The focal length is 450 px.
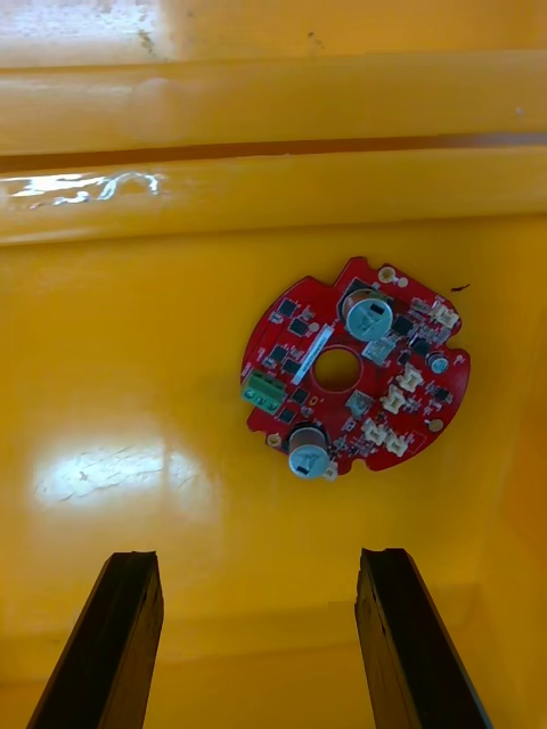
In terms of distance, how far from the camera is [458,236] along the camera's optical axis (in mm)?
171

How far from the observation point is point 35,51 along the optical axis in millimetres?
134

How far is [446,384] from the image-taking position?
184 millimetres

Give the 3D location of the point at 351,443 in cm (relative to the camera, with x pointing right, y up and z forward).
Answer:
(3.9, -3.9, 19.5)

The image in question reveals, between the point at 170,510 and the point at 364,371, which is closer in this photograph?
the point at 364,371

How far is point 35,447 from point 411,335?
0.546 feet

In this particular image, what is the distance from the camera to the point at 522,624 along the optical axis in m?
0.232

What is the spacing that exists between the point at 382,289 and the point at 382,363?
0.030 m

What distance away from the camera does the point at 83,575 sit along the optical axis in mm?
233

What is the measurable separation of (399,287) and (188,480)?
0.128 m

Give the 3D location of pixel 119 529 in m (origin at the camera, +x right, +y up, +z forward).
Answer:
(-0.071, -0.087, 0.220)

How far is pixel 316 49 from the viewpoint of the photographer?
14.0 cm

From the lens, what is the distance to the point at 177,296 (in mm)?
172

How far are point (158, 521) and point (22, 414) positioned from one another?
0.272 feet

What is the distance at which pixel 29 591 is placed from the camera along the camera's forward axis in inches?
9.21

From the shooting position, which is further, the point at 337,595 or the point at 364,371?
the point at 337,595

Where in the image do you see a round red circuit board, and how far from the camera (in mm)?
(354, 367), 185 mm

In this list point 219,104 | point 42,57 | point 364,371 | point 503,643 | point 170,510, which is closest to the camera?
point 219,104
